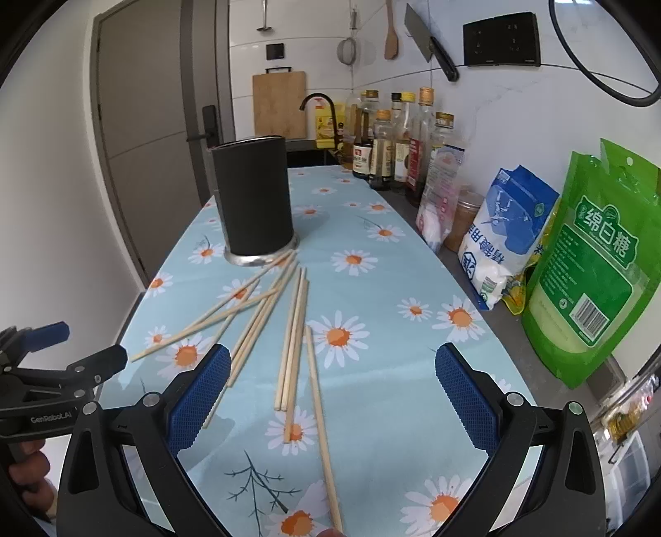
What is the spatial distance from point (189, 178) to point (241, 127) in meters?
0.409

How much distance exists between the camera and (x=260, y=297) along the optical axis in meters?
0.284

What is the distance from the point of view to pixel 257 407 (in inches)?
7.18

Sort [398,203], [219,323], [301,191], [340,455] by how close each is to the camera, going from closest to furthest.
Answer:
[340,455]
[219,323]
[398,203]
[301,191]

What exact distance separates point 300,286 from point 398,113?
48.0 cm

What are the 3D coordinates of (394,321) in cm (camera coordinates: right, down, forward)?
(6.8, 4.8, 25.7)

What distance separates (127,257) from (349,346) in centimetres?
183.6

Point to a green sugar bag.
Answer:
(595,264)

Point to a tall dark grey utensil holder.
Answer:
(256, 203)

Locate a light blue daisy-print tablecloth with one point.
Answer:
(393,393)

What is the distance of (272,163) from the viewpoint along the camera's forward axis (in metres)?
0.287

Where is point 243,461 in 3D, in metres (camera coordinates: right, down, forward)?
(-0.063, 0.137, 0.143)

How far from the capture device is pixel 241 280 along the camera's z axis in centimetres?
31.8

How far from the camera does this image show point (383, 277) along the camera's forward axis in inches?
12.41

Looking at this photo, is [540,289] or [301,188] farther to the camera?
[301,188]

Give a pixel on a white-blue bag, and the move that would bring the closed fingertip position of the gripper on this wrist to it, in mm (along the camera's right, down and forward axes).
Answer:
(508, 236), offset (202, -81, 106)

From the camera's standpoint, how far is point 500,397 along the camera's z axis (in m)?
0.064

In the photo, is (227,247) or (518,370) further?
(227,247)

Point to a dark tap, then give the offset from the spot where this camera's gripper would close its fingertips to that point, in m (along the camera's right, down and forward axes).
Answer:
(334,118), offset (0.017, -0.730, 0.850)

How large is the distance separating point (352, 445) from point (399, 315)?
0.480ft

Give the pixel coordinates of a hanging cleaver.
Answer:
[430, 41]

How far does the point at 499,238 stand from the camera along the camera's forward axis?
0.814ft

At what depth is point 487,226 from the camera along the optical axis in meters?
0.268
